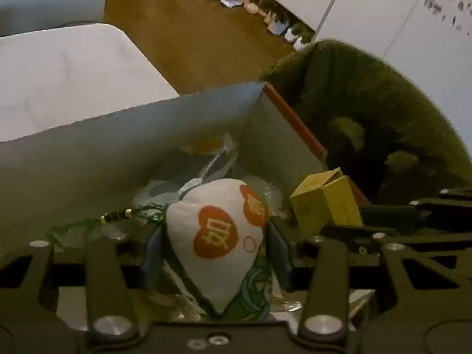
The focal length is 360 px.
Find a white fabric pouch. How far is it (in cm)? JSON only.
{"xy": [215, 243], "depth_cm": 12.8}
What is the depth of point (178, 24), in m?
1.92
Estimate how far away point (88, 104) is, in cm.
37.6
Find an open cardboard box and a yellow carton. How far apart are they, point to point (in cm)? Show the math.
Open cardboard box: pixel (112, 128), depth ≈ 24.8 cm
Yellow carton: pixel (323, 200), depth ≈ 22.3 cm
Gap across the image ≈ 15.2 cm
Depth gap = 24.8 − 22.3 = 2.5 cm
Total distance = √(gap across the image² + depth gap²) = √(15.2² + 2.5²) = 15.4 cm
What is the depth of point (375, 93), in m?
0.61
